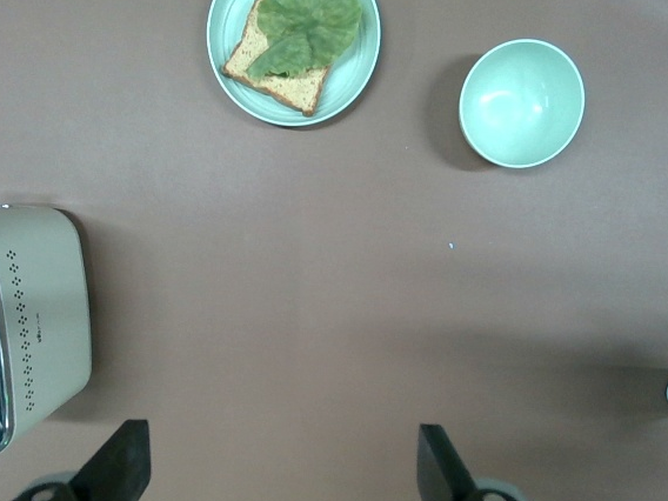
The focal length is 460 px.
How far is the toaster at (15, 319) from the end effector fingertips?
Answer:
40.4 cm
